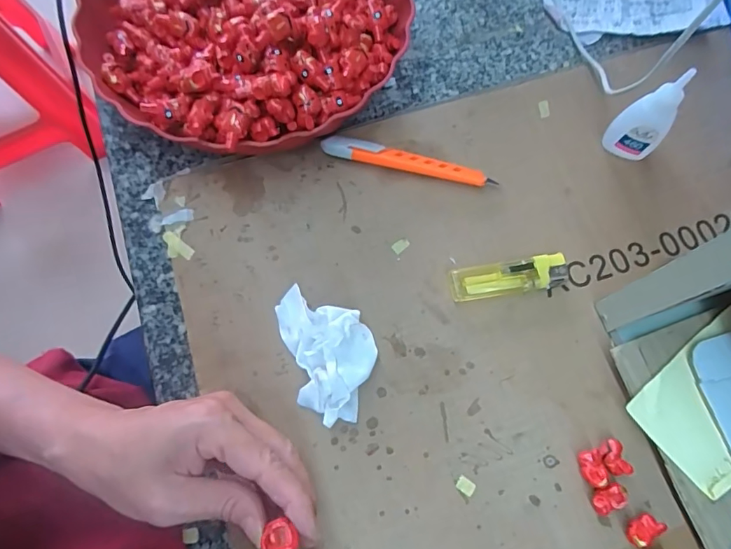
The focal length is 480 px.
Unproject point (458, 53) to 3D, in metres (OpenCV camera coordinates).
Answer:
(0.079, -0.187, 0.404)

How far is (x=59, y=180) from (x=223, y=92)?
1.033m

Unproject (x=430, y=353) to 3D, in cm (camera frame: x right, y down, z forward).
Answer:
(4.3, 5.3, 31.8)

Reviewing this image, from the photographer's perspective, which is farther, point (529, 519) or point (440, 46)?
point (440, 46)

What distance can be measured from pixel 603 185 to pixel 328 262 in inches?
8.47

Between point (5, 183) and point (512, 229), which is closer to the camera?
point (512, 229)

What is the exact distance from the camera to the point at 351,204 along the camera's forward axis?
35.2cm

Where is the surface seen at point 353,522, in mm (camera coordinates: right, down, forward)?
(-7, 149, 287)

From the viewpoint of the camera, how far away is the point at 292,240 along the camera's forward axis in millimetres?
342

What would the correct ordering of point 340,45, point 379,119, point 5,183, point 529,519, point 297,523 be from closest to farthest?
point 297,523
point 529,519
point 340,45
point 379,119
point 5,183

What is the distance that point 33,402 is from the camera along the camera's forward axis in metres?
0.264

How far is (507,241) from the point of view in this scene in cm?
34.2

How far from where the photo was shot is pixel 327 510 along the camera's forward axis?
289 millimetres

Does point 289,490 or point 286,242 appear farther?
point 286,242

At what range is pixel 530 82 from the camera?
1.278 feet

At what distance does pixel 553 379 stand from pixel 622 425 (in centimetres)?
4.9

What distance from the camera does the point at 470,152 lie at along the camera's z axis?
0.366 m

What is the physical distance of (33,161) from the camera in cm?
111.0

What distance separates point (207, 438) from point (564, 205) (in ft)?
0.941

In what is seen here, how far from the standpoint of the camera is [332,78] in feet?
1.075

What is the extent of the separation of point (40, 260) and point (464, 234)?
117.2cm

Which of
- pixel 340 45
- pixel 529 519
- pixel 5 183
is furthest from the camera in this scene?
pixel 5 183

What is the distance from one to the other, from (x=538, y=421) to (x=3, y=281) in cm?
131.2
